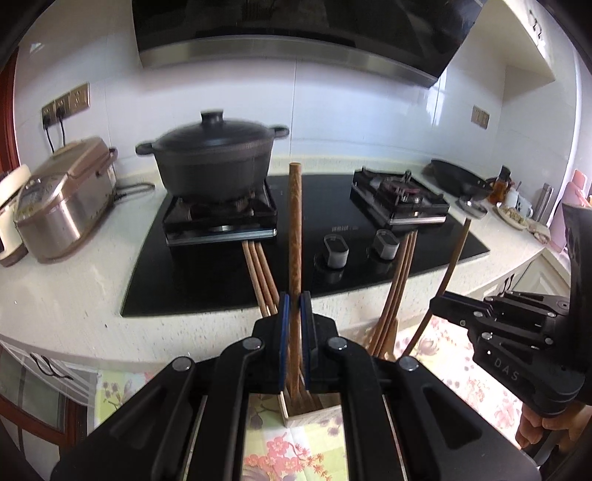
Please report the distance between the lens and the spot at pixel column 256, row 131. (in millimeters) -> Somewhere near 358 millimeters.
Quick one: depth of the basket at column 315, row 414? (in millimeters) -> That's 156 millimeters.
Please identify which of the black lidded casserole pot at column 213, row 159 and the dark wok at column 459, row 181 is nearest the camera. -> It's the black lidded casserole pot.
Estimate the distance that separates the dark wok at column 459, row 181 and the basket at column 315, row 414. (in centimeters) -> Roughly 86.9 centimeters.
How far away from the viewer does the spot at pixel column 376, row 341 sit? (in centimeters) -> Its depth is about 23.4 centimeters.
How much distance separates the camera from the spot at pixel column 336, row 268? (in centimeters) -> It's roughly 35.7 centimeters from the lens.
